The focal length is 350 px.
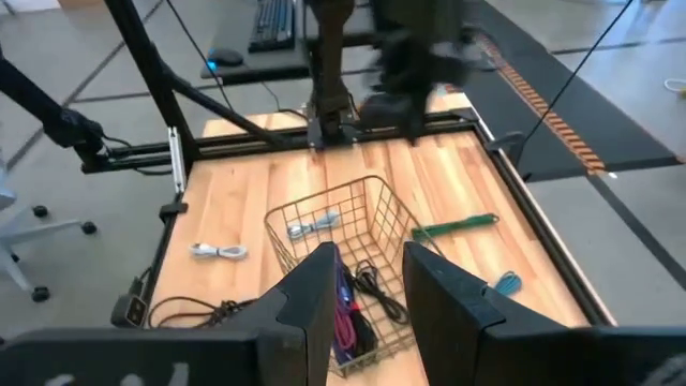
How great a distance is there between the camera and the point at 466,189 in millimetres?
763

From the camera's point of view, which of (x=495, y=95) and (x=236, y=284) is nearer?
(x=236, y=284)

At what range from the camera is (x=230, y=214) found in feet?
2.473

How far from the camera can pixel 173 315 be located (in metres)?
0.597

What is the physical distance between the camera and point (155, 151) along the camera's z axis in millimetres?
903

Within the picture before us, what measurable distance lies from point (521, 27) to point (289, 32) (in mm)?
3189

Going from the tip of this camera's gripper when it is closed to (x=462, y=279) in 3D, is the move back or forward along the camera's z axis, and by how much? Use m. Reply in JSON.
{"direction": "back", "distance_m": 0.030}

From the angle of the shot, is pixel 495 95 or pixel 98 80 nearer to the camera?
pixel 495 95

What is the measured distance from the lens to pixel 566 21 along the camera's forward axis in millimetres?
3474

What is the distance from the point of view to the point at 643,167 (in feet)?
6.419

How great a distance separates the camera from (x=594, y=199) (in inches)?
71.24

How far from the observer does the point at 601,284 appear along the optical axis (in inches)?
57.97

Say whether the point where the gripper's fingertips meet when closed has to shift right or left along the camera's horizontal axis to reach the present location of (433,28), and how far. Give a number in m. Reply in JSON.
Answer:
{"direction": "right", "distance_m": 0.073}

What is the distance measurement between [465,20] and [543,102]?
102.35 inches

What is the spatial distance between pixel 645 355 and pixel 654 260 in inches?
80.83

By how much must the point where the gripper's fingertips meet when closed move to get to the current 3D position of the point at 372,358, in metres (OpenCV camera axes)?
(0.038, 0.228, 0.418)

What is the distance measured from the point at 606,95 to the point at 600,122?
0.405 m

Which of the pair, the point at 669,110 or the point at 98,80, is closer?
the point at 669,110

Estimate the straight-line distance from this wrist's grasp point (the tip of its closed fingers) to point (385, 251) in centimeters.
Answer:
56.8

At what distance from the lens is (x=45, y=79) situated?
3.188 meters

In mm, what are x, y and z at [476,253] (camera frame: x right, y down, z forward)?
(253, 107, 647)

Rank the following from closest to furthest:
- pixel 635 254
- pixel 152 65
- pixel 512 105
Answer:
1. pixel 152 65
2. pixel 635 254
3. pixel 512 105

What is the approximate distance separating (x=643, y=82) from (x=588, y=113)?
711mm

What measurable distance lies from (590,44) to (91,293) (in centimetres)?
410.3

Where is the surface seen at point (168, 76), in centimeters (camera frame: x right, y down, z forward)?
(-36.0, -25.0, 72.9)

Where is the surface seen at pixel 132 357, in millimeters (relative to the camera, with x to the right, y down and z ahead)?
(-21, 16, 35)

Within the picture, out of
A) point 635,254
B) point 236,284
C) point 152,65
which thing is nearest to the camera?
point 236,284
